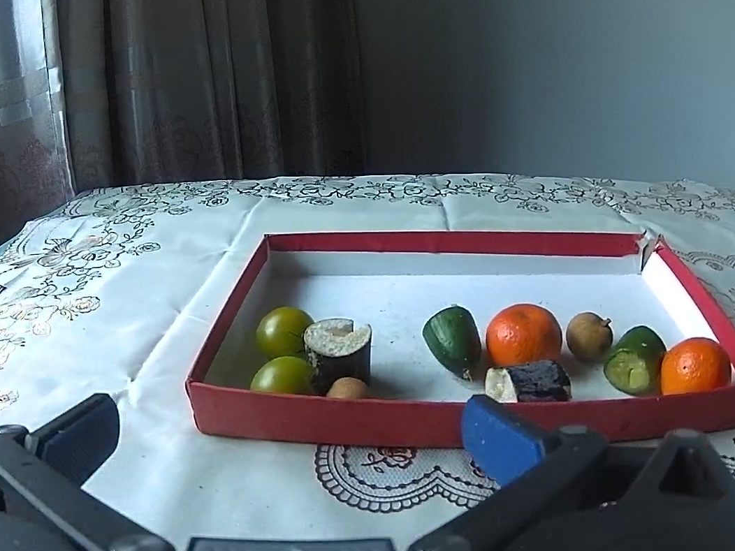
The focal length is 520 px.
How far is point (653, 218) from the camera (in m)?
0.464
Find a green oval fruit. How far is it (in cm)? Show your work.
Pixel: (288, 373)
Edge pixels: (255, 375), (311, 375)
Size in the image = 311 - 255 = 56 px
Actual size: about 2.7 cm
Distance from the camera = focal length * actual size / size in the image = 520 * 2.7 / 56 = 25.1 cm
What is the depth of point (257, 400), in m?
0.232
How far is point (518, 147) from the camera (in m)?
1.106
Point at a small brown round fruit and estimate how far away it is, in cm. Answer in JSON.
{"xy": [587, 332], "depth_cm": 26.5}
